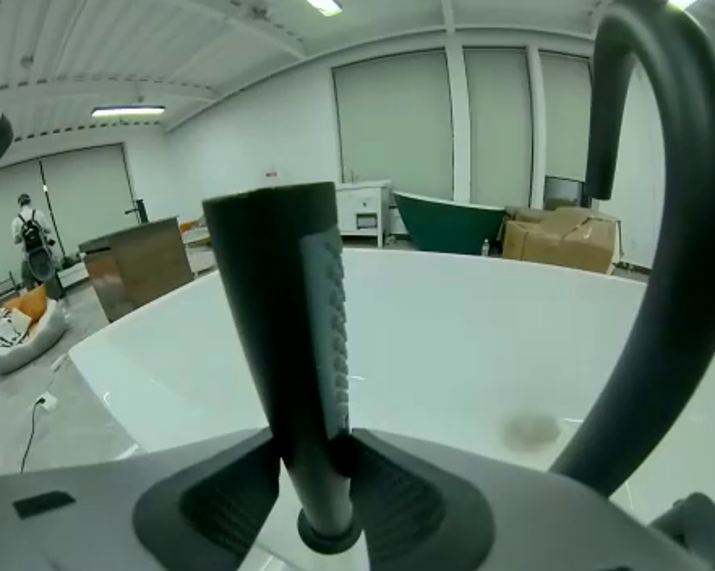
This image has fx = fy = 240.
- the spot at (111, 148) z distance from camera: 3.15 m
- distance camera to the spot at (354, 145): 3.44 m
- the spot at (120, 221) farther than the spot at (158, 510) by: 3.65 m
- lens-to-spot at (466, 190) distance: 3.16 m
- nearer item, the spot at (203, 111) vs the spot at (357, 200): The spot at (357, 200)
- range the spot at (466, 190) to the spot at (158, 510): 3.72 m
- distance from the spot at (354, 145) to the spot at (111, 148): 4.96 m
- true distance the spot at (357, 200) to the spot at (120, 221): 5.01 m
